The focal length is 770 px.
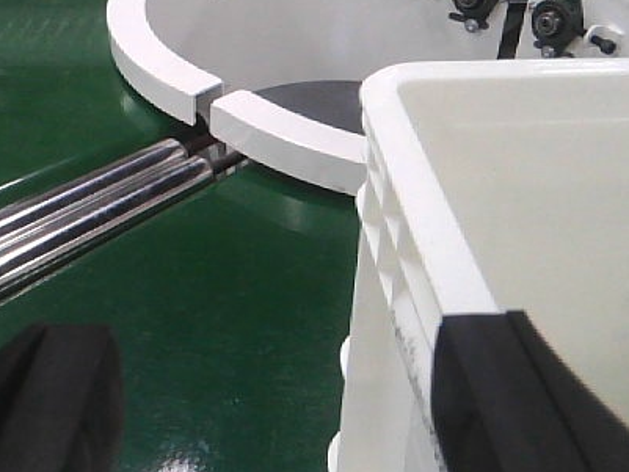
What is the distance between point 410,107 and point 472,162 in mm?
43

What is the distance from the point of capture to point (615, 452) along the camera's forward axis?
8.6 centimetres

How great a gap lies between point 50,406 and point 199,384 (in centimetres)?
37.1

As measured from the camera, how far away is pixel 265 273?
0.537 meters

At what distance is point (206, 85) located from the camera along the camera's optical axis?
0.658 metres

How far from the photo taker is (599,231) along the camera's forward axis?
0.343 m

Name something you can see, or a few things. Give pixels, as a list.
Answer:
- white ring fixture [265, 127]

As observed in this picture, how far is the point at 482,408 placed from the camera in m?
0.093

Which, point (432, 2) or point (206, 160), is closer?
point (206, 160)

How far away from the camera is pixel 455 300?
0.654ft

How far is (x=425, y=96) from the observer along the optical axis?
0.289 meters

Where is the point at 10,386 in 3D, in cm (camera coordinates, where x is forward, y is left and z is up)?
(9.8, 3.8, -1.9)

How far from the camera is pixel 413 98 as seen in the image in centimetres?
28.8

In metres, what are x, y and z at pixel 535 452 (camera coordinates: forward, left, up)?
(0.087, -0.024, -0.023)

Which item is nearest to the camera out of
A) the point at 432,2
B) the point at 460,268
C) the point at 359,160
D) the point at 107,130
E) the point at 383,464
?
the point at 460,268

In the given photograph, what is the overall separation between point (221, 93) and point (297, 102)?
345mm

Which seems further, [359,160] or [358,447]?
[359,160]

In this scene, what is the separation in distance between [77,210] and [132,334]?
0.465 ft
